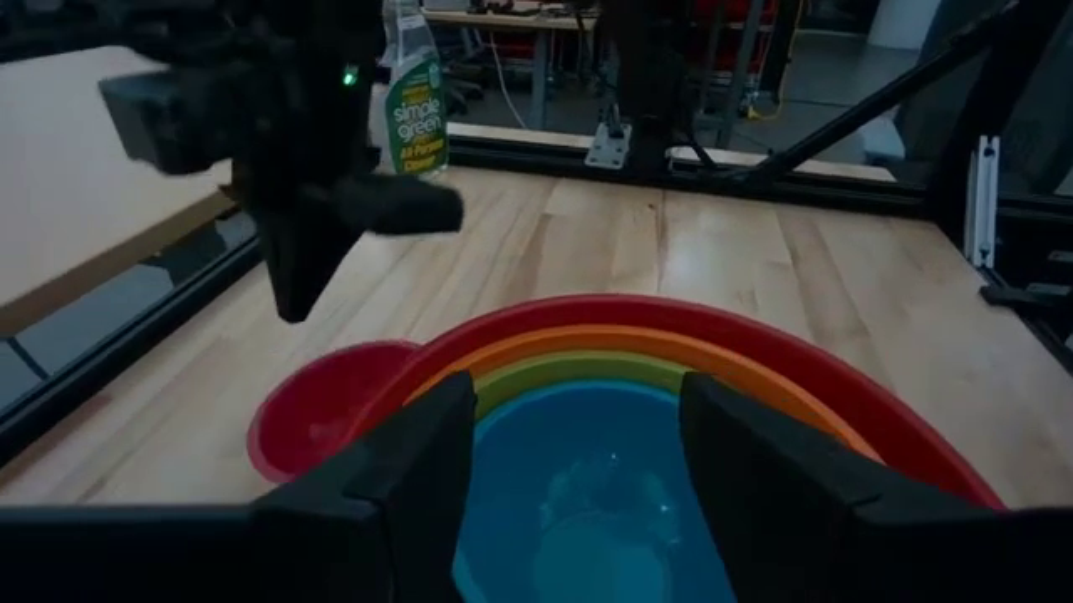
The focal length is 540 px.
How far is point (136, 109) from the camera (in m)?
0.209
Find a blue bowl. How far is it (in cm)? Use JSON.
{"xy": [587, 486], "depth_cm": 29.0}
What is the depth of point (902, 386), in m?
0.419
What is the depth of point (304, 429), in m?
0.337
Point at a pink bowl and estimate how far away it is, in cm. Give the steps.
Pixel: (319, 419)
Edge pixels: (257, 467), (384, 341)
Size in the image = √((384 − 257)² + (467 − 341)²) = 179 px
Physical size ≈ 11.1 cm
Distance = focal length × physical size ÷ size in the image = 540 × 11.1 ÷ 179 = 33.5 cm
